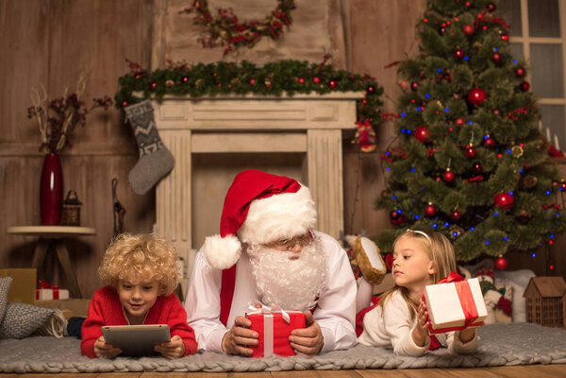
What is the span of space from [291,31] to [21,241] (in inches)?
109

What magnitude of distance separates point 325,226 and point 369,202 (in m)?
0.78

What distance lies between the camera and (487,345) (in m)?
2.24

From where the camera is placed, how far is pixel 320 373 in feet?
5.74

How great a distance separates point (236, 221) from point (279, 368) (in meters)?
0.57

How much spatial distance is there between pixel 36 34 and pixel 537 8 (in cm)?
445

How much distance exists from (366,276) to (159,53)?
279 cm

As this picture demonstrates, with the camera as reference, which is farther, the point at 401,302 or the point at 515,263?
the point at 515,263

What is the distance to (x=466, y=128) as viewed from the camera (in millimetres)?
3826

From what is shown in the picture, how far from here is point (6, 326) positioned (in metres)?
2.59

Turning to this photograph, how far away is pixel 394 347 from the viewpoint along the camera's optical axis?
198cm

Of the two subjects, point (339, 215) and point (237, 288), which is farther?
point (339, 215)

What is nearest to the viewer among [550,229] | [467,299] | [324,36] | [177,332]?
[467,299]

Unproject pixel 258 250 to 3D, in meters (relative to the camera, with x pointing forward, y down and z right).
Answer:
(2.10, 0.23, -0.09)

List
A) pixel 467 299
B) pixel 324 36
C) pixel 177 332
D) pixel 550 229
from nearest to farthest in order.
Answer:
pixel 467 299 < pixel 177 332 < pixel 550 229 < pixel 324 36

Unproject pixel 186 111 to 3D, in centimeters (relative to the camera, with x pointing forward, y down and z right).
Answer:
(427, -58, -72)

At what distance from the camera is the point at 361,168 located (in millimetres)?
4898

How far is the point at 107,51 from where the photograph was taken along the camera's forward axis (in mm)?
4832

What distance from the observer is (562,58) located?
5.25 m

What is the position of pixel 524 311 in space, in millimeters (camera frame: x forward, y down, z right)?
(3689, 785, 1554)

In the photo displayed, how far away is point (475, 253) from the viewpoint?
12.1ft

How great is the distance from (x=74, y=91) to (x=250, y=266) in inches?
128

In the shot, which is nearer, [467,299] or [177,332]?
[467,299]
